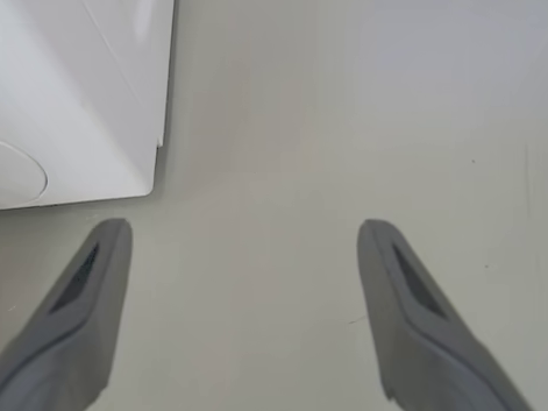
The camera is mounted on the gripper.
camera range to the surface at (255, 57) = 42.8 cm
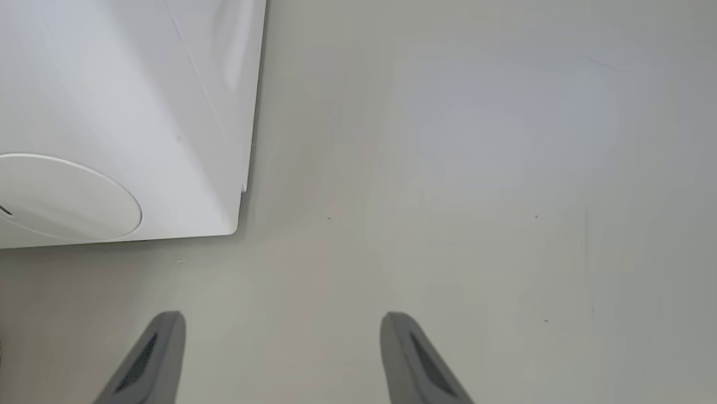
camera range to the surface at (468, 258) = 34.6 cm
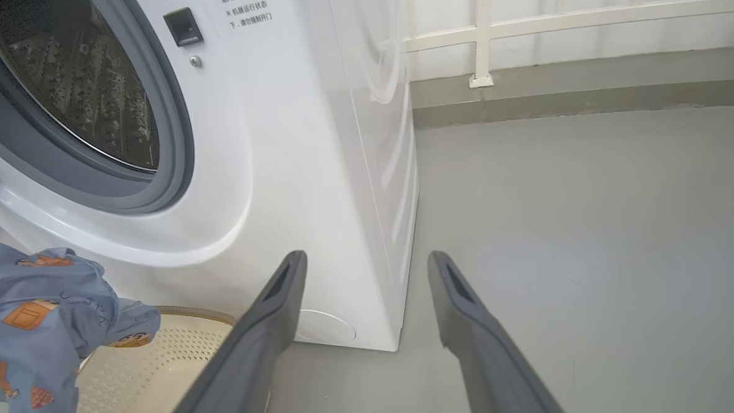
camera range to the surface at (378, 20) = 34.3 cm
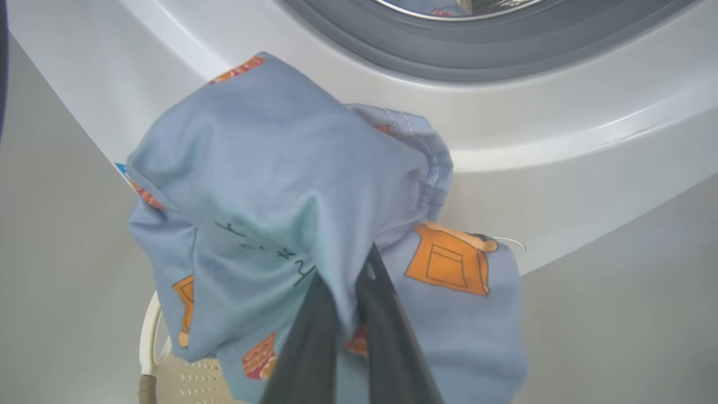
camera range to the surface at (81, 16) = 16.4 cm
